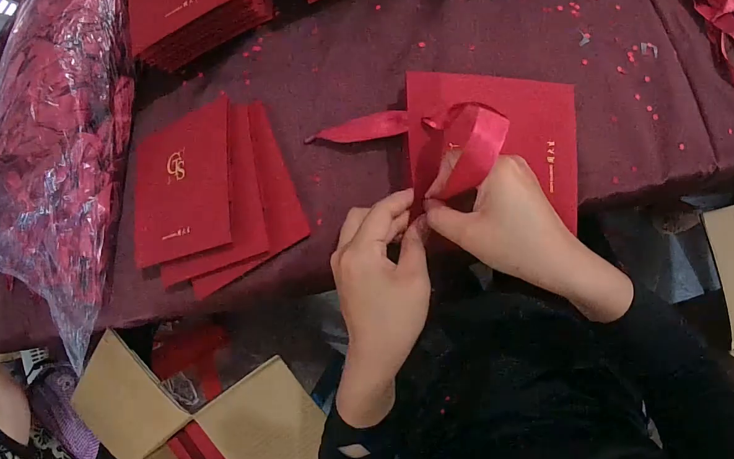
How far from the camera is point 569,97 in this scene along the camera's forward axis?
269 millimetres

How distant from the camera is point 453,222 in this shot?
9.45 inches

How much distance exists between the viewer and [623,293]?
219 mm

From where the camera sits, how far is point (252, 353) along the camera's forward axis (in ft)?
3.834

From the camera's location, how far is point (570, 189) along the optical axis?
10.55 inches

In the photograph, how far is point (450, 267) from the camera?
0.355 metres

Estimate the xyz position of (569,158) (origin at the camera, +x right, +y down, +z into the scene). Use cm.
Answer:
(15.8, -5.8, 26.8)

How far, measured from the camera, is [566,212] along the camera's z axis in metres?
0.269

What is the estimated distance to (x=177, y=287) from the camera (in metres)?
0.346

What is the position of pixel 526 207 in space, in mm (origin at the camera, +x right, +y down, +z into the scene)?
(96, -14, 215)

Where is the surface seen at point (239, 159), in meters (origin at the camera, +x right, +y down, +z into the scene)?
(-0.117, -0.062, 0.327)

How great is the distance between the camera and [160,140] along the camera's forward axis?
35.4cm

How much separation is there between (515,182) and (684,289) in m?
1.110
